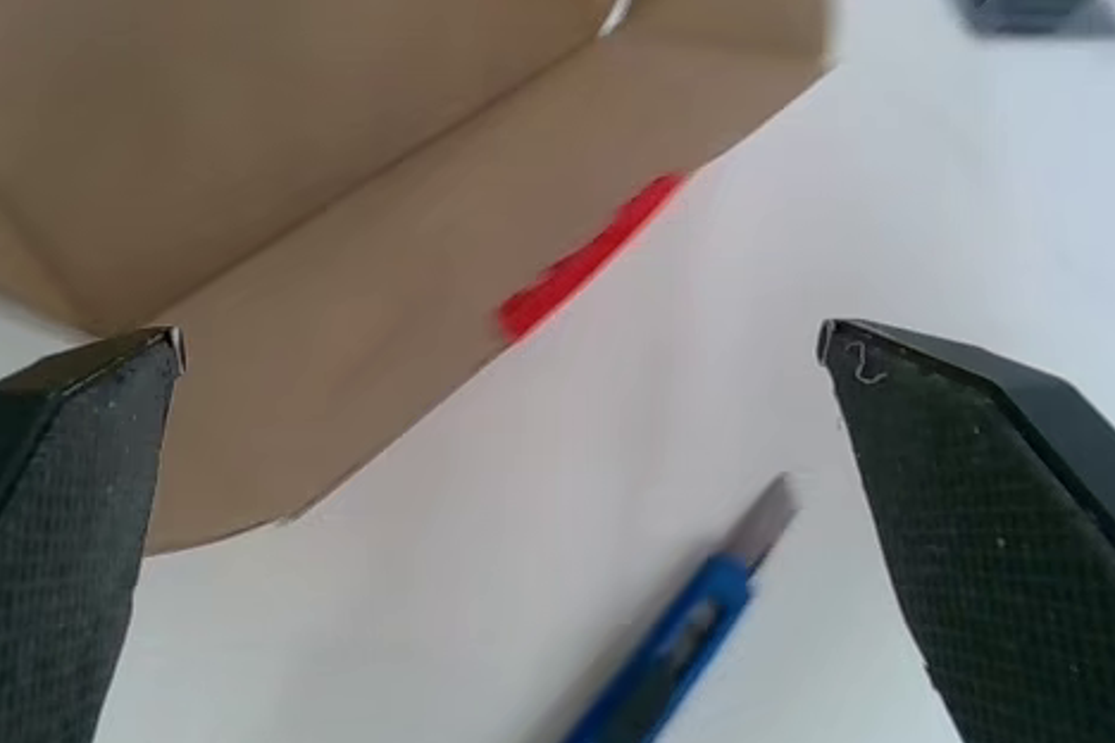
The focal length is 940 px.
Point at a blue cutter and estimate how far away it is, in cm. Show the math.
Pixel: (634, 710)
Opposite edges: (628, 663), (680, 704)
Apparent size = √((680 − 628)² + (704 − 663)²) = 66 px
Real size ≈ 1.3 cm
Distance from the camera = focal length × real size / apparent size = 940 × 1.3 / 66 = 18.5 cm
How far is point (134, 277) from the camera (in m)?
0.199
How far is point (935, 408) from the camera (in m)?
0.080
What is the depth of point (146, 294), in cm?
20.0
